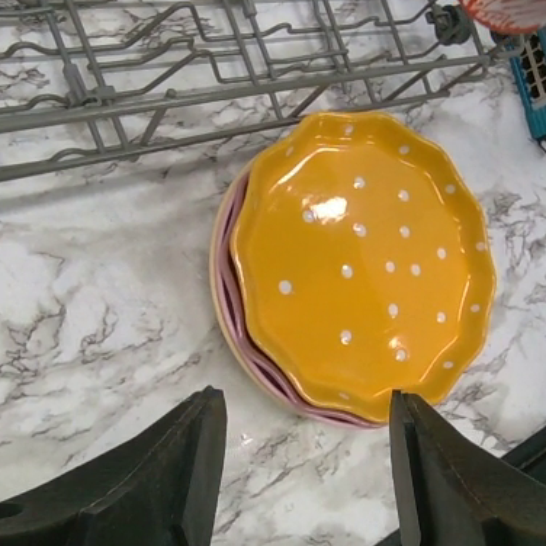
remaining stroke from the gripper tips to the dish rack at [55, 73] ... 244 mm
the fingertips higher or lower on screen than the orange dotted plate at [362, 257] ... lower
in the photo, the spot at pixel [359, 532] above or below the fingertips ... below
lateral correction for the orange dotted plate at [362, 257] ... right by 26 mm
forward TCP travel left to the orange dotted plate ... 194 mm
